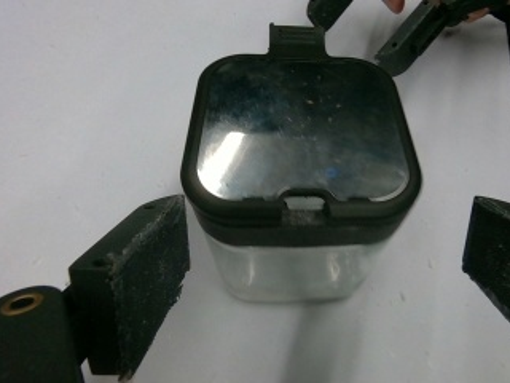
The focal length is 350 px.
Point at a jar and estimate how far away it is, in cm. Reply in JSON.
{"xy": [302, 184], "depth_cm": 9.9}
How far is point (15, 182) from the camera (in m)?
0.200
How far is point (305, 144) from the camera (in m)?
0.107
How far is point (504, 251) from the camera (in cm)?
7.9
